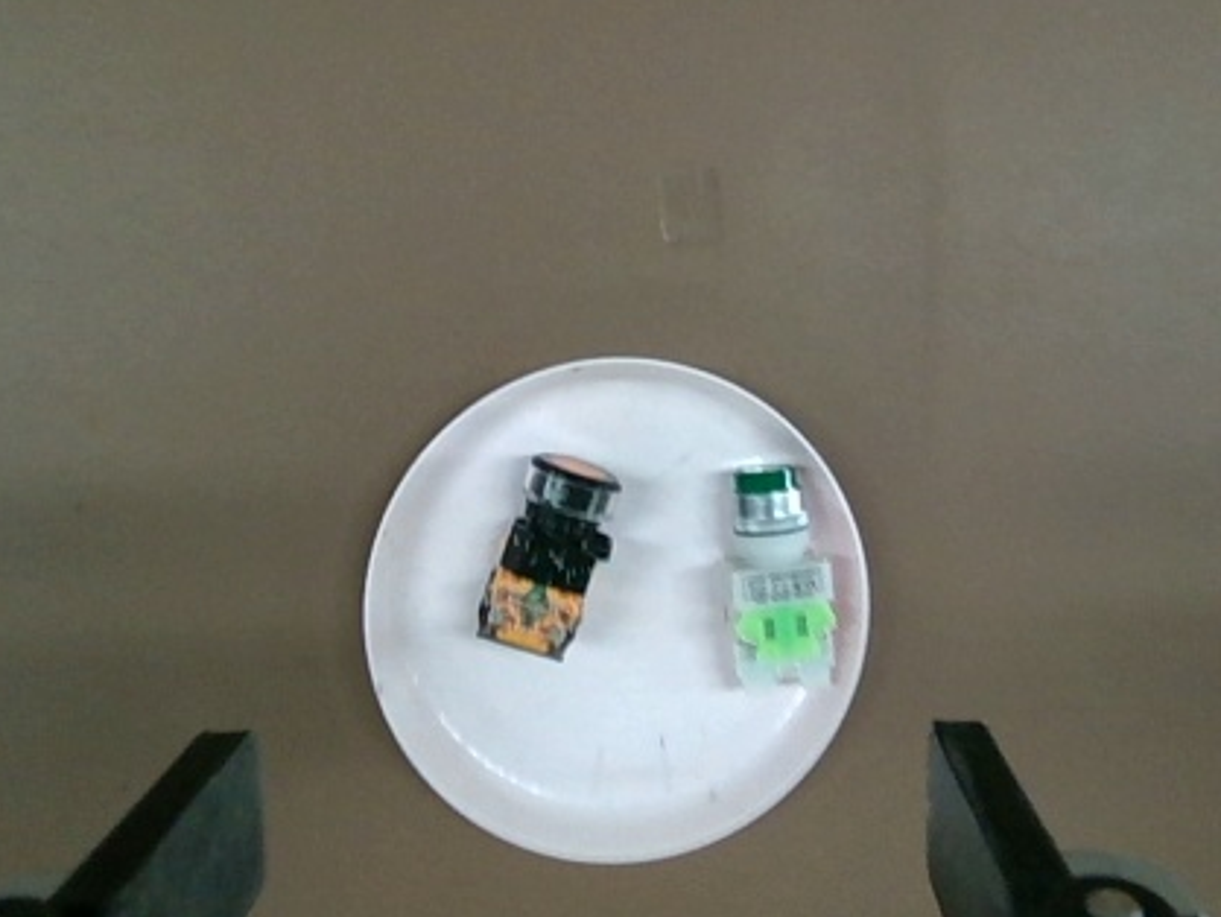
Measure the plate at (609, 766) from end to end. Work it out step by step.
Physical span: about 18.7 cm
Opposite edges: (363, 610), (869, 610)
Span in pixels = 869 - 363 = 506 px
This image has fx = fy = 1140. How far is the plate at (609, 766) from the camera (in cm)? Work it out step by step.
Depth = focal length * physical span / span in pixels = 1140 * 18.7 / 506 = 42.1 cm
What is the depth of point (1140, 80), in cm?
45.4
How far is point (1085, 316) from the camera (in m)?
0.450
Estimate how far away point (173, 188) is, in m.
0.421
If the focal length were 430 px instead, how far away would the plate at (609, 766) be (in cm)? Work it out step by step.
Depth = focal length * physical span / span in pixels = 430 * 18.7 / 506 = 15.9 cm
